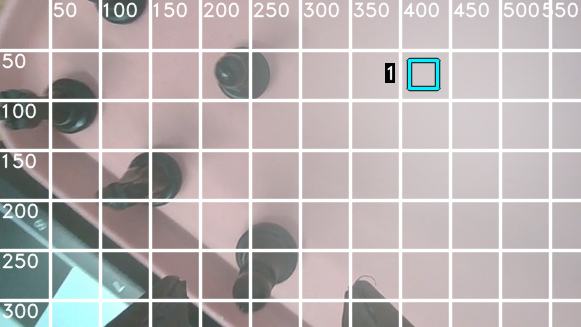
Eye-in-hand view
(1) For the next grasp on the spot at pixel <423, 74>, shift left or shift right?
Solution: right
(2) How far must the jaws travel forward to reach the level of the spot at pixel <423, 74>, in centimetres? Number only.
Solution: 3.7
